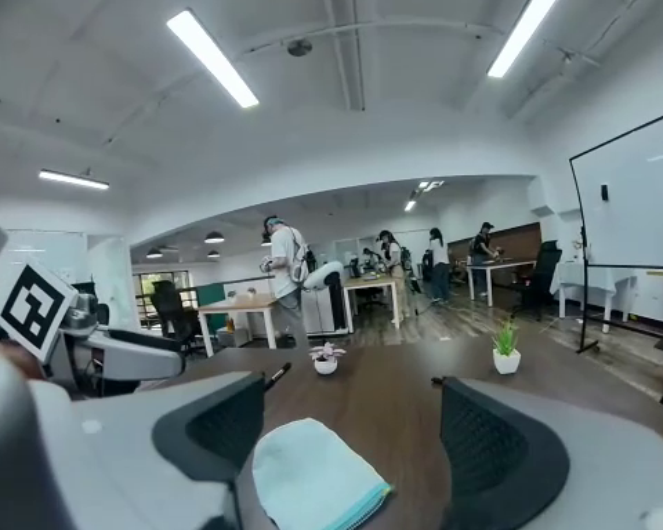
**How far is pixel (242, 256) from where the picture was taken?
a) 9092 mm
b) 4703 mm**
b) 4703 mm

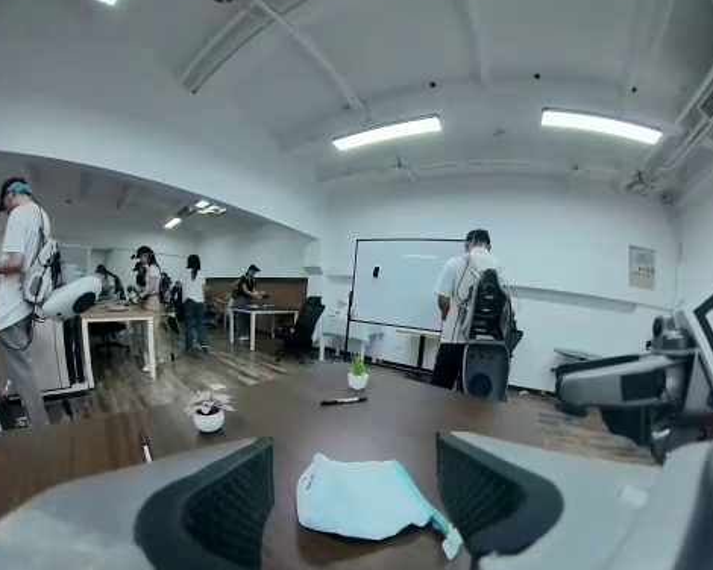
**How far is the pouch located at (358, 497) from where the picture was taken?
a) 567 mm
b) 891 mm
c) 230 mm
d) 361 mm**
c) 230 mm

